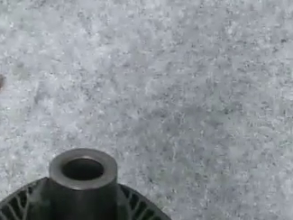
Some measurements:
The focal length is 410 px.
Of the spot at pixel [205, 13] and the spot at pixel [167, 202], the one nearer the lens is the spot at pixel [167, 202].
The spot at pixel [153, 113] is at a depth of 23.4 cm.
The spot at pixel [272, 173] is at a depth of 22.0 cm.
